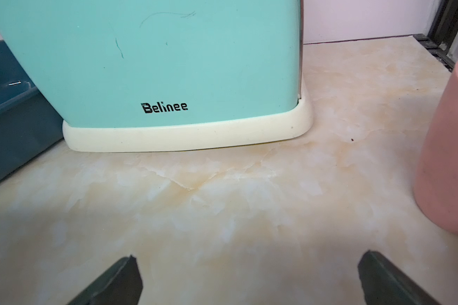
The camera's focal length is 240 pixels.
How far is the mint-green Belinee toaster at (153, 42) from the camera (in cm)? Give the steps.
True size ≈ 25.1 cm
Opposite edges: (6, 42), (302, 42)
Apparent size = 302 − 6 = 296 px
Depth = focal length × true size / apparent size = 240 × 25.1 / 296 = 20.4 cm
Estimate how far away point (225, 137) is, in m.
0.249
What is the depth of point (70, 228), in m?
0.216
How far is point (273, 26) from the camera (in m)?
0.187
